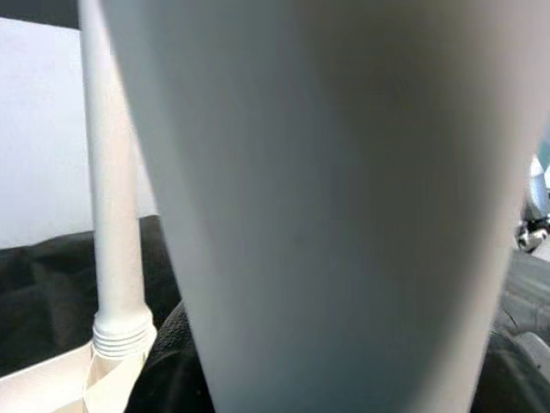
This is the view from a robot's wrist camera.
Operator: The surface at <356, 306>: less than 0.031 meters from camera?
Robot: nope
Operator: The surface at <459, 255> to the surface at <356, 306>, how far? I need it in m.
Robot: 0.02 meters
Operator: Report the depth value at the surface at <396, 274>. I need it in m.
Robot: 0.05 meters
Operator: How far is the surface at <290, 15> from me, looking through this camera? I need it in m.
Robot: 0.04 meters
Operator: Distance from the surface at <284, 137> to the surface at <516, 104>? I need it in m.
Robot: 0.06 meters
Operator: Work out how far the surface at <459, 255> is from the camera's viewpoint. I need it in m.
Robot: 0.05 meters
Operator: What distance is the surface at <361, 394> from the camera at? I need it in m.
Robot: 0.06 meters
